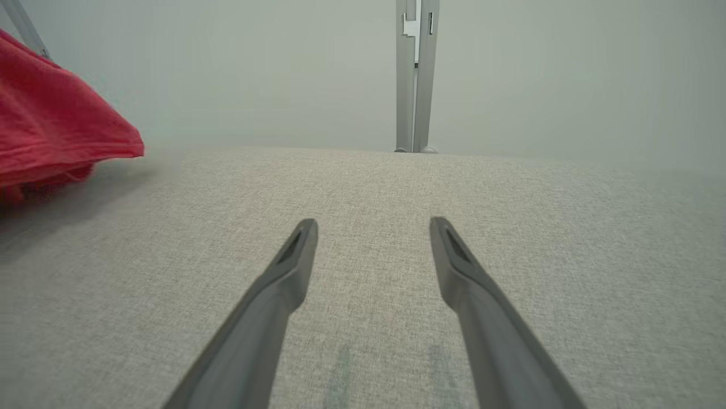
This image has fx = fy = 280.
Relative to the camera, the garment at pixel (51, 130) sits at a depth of 235 millimetres.
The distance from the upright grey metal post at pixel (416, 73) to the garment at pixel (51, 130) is 547 millimetres.
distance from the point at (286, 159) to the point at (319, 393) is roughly 275 millimetres
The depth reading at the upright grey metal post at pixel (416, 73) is 568 millimetres.
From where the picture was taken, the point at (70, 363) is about 150 millimetres away.
